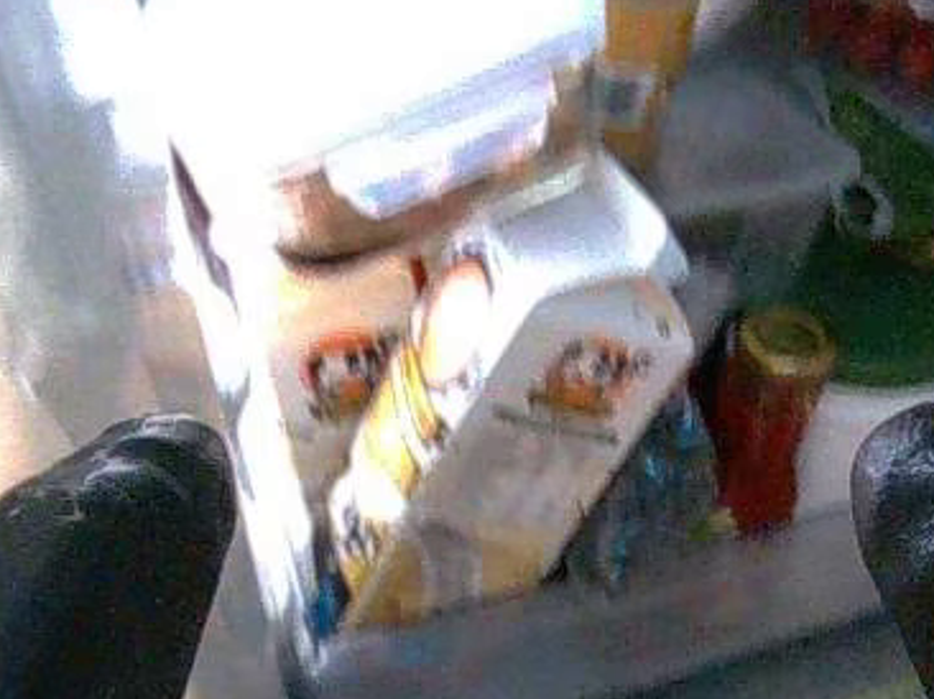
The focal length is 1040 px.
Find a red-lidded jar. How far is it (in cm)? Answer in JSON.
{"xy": [779, 348], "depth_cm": 39.6}
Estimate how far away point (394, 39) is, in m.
0.296
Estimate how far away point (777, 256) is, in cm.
41.7
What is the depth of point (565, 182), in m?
0.350
